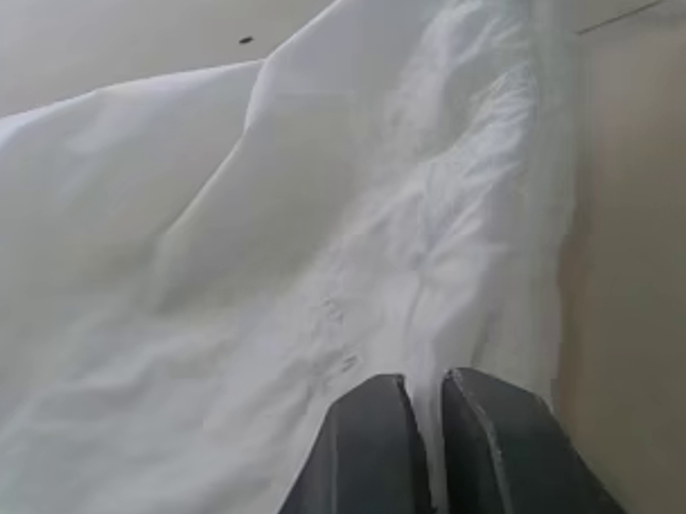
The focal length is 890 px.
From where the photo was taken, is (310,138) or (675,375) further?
(310,138)

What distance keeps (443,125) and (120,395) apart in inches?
2.96

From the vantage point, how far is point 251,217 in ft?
0.560

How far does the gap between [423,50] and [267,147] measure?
3.3cm

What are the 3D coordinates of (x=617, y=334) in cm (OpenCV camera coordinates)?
(3.8, 1.1, 12.2)

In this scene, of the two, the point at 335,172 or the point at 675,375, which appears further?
the point at 335,172

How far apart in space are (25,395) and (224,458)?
5.3 cm

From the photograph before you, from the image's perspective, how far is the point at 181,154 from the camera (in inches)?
7.44

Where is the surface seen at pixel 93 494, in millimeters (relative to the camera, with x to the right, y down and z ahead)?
(-41, 39, 143)

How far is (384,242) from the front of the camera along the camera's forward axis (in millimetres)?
149

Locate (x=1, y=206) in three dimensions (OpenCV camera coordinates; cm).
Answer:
(-7.1, -1.0, 18.6)

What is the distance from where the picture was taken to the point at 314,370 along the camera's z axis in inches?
5.52

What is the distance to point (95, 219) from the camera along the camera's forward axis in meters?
0.186

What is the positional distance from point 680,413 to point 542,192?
4.0 centimetres

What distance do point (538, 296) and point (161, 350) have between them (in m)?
0.076

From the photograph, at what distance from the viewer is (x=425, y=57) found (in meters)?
0.161

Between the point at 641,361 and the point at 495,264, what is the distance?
0.023 m

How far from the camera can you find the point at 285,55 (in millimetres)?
172

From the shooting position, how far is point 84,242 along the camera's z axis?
185 mm

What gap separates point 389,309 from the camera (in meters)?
0.135
